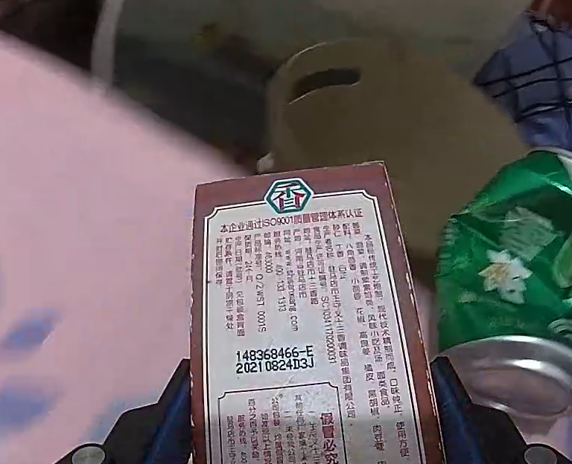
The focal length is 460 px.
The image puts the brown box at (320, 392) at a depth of 3.9 inches.
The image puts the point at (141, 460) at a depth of 3.0 inches.
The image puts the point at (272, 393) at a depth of 3.9 inches.
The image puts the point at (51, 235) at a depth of 7.6 inches.
